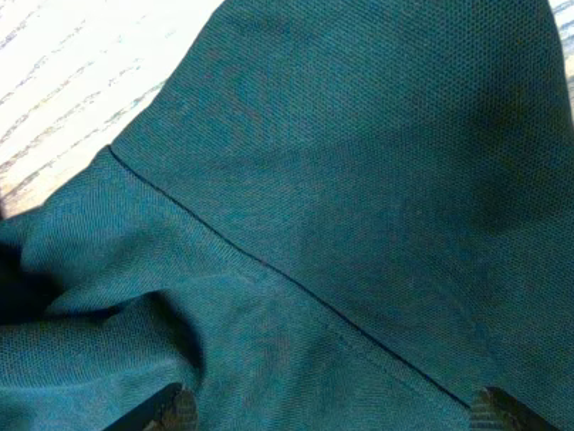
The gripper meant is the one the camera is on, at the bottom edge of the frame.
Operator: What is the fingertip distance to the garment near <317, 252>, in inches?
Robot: Roughly 2.5 in.
